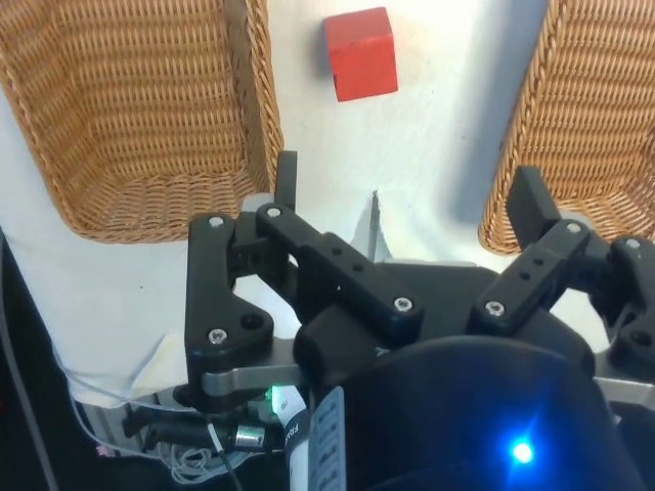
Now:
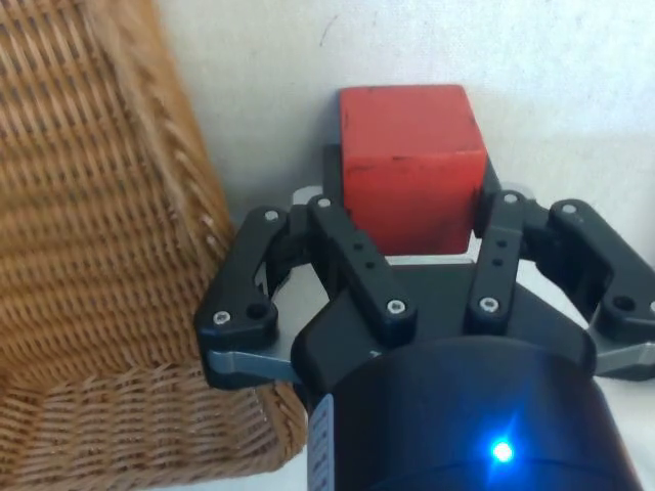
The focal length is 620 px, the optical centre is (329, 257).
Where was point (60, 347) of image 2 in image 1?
[142, 152]
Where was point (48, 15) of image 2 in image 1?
out of view
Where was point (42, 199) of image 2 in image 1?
[162, 52]
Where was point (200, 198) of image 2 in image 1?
[262, 47]
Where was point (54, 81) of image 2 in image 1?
out of view
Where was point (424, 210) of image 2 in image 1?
[362, 74]
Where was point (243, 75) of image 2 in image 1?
out of view
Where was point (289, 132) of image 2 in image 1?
[297, 34]
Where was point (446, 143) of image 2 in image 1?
[375, 42]
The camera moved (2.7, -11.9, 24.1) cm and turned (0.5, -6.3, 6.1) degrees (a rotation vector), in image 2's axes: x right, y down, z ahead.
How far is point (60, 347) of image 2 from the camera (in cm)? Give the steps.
In image 1: (142, 152)
Lens distortion: small
Without the rotation = (142, 152) rotated by (-0.5, 6.3, -6.1) degrees = (205, 177)
Shift in y = 177 - 347 = -170 px
Pixels from centre = 177 - 257 = -80 px
Depth = (focal length · move down - pixels from centre · move ahead) / shift = (620 · (-11.9) - (-80) · 24.1) / (-170) = (-7378 - (-1928)) / (-170) = -5450 / (-170) = 32.1 cm
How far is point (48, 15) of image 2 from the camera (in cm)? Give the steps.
In image 1: out of view, so can't triangulate
Depth ≈ 20.9 cm
